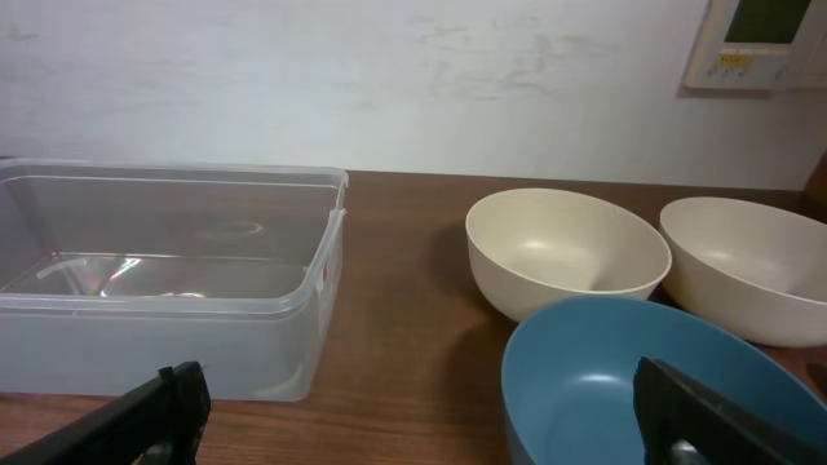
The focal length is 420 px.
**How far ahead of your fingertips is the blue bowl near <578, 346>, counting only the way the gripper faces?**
Along the tool axis, the blue bowl near <578, 346> sits beyond the tool tip by 157 mm.

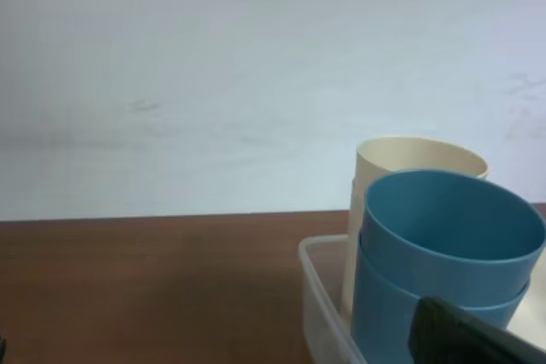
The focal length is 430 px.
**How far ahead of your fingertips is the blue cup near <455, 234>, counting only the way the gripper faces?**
Along the tool axis, the blue cup near <455, 234> sits beyond the tool tip by 158 mm.

